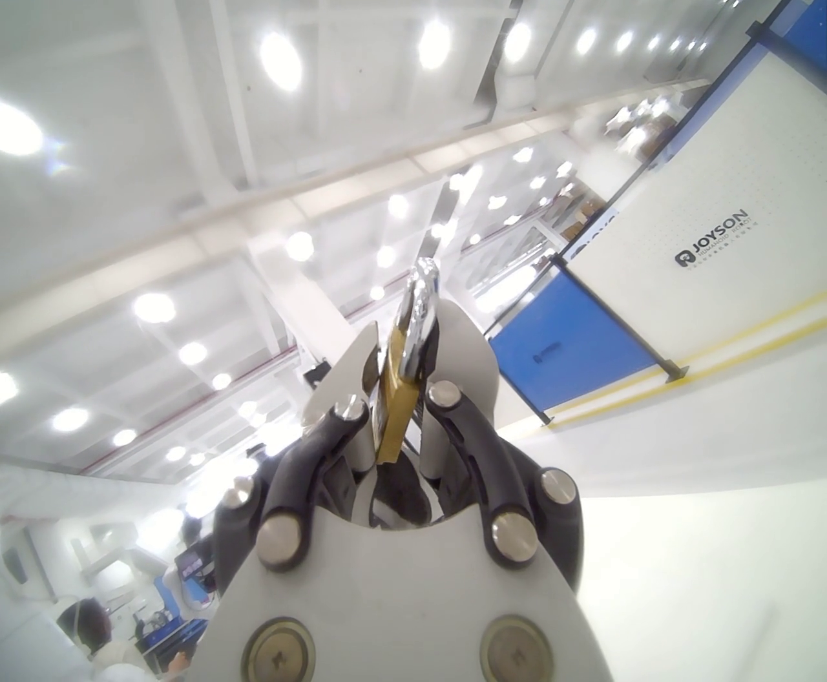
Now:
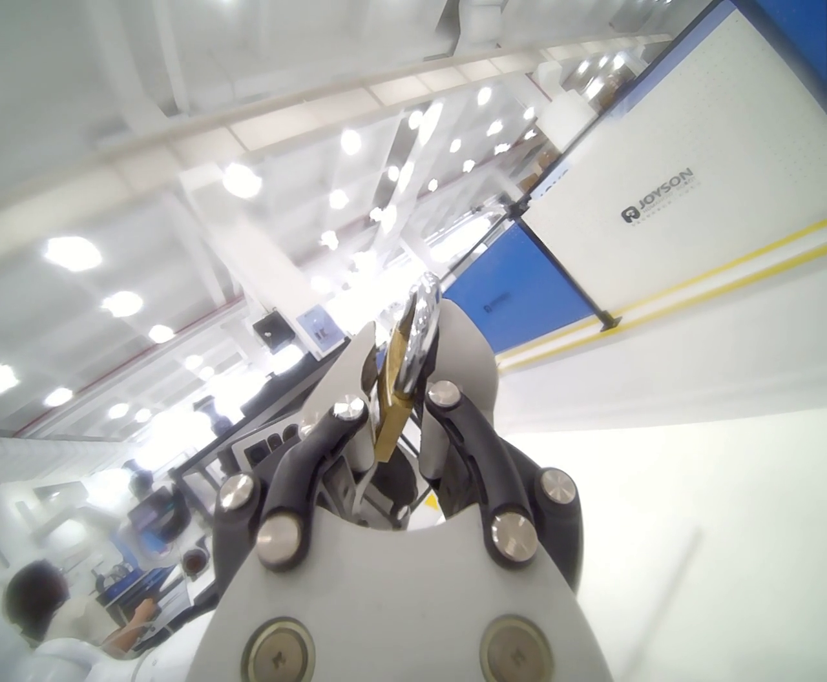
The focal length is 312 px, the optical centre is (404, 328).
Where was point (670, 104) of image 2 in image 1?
[714, 147]
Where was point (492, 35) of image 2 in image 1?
[527, 100]
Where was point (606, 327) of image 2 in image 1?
[671, 378]
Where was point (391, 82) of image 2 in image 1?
[433, 151]
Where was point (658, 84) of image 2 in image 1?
[699, 130]
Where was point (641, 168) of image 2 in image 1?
[691, 211]
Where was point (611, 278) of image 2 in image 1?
[671, 324]
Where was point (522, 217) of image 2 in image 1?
[568, 265]
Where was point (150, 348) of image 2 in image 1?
[210, 395]
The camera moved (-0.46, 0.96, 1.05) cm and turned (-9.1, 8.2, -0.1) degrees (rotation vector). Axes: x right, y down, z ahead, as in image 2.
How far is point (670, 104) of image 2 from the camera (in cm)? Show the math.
Match in image 1: (714, 147)
Lens distortion: too large to triangulate
Depth by eye: about 135.9 cm
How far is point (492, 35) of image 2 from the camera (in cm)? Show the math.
Match in image 1: (527, 100)
Lens distortion: too large to triangulate
Depth by eye: about 383.2 cm
